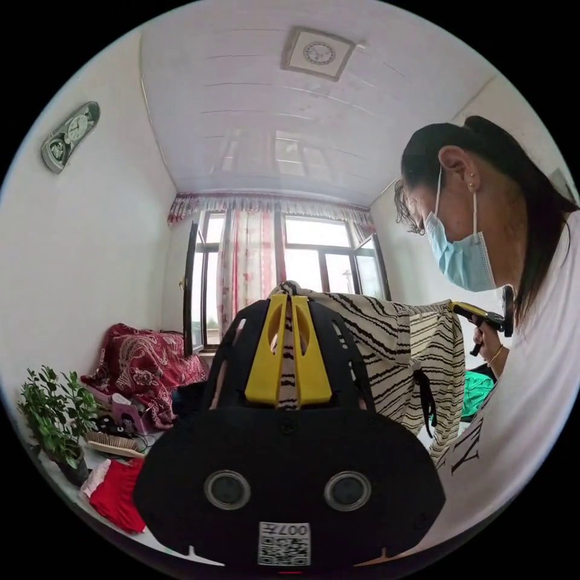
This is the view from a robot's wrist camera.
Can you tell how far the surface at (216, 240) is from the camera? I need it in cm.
236 cm
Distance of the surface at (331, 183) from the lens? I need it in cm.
241 cm
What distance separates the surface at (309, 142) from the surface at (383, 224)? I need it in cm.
191 cm
